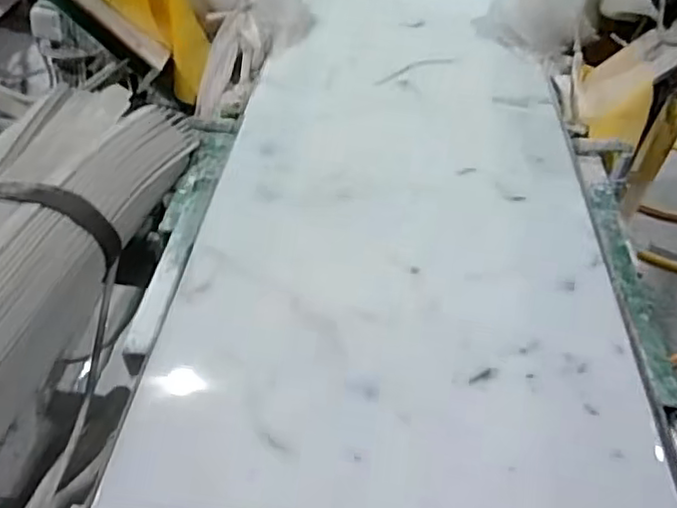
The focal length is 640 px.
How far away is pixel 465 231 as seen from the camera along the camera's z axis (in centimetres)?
100.9

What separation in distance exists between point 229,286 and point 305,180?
0.892ft

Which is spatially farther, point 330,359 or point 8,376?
point 8,376

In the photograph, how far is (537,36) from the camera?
57.54 inches

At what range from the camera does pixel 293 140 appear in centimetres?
115.9

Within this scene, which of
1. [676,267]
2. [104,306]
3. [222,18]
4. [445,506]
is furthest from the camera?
[676,267]

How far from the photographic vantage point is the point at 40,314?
97.1 cm

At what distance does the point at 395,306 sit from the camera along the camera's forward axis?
0.87m

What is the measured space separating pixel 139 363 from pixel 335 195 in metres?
0.42

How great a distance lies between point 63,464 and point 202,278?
14.25 inches

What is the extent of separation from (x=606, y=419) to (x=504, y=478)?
0.501 ft

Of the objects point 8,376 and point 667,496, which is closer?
point 667,496

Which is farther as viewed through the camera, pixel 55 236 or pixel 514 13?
pixel 514 13

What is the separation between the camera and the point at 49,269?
988mm

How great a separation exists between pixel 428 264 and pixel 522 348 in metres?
0.18

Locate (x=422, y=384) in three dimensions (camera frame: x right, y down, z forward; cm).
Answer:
(9.9, 15.6, 77.5)

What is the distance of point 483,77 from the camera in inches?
53.93

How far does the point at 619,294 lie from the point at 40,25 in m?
1.90

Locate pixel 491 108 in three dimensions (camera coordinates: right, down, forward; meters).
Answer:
(0.299, -0.286, 1.272)

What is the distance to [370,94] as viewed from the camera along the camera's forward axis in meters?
1.31

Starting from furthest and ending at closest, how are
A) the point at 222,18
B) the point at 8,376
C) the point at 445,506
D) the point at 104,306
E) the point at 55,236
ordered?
the point at 222,18 → the point at 104,306 → the point at 55,236 → the point at 8,376 → the point at 445,506

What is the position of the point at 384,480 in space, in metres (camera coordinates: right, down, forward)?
(0.048, 0.241, 0.689)

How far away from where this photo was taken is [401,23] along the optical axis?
1.59 m
